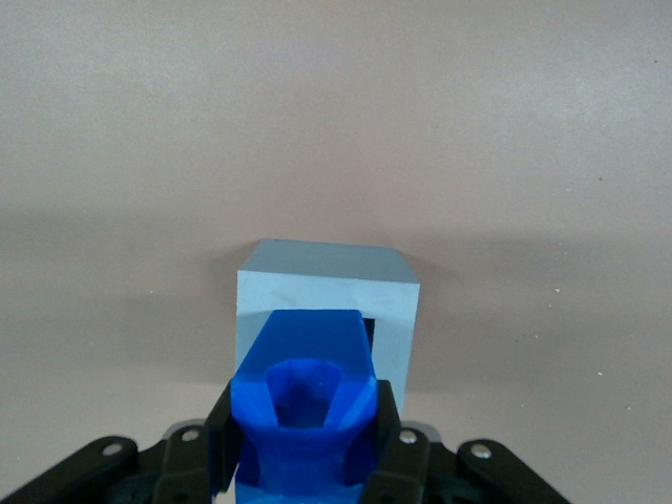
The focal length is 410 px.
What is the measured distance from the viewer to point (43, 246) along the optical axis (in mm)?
269

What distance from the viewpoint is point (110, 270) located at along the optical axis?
0.28 metres

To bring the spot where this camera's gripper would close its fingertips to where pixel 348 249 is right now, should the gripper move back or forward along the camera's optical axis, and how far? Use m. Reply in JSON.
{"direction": "forward", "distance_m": 0.107}

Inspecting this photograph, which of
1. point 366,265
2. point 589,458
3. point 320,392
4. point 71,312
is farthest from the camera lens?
point 589,458

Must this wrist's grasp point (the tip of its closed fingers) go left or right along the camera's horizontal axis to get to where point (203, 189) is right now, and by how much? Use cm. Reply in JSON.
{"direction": "left", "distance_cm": 8.0}

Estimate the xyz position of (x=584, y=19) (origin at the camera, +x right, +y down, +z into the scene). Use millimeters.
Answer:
(151, -145, 248)

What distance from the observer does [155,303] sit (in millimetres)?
282

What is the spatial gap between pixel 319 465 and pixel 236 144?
20.2 cm

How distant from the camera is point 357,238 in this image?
0.28m

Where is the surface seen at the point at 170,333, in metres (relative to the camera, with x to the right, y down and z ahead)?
(-0.121, 0.058, 0.287)

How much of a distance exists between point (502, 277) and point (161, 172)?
0.795ft

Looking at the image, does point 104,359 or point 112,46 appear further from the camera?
point 104,359

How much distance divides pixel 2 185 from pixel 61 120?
5.9 cm

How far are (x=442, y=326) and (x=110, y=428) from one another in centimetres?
26.1

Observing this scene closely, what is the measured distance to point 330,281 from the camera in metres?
0.20

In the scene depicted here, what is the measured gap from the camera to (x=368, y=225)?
274 mm

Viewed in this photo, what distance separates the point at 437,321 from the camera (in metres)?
0.29

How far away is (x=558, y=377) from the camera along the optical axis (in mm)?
306

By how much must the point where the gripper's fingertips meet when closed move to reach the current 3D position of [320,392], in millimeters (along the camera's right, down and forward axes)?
(3, -3, -11)

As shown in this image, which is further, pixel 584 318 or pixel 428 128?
pixel 584 318

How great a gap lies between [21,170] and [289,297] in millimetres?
203

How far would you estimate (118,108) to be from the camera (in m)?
0.25

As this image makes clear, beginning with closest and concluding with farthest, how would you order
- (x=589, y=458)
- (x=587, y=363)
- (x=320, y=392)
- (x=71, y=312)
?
(x=320, y=392) < (x=71, y=312) < (x=587, y=363) < (x=589, y=458)

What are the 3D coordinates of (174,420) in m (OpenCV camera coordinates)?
(-0.125, 0.127, 0.304)

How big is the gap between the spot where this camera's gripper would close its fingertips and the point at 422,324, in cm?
15.3

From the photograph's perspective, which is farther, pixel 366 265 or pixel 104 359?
pixel 104 359

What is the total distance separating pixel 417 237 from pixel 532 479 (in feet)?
0.65
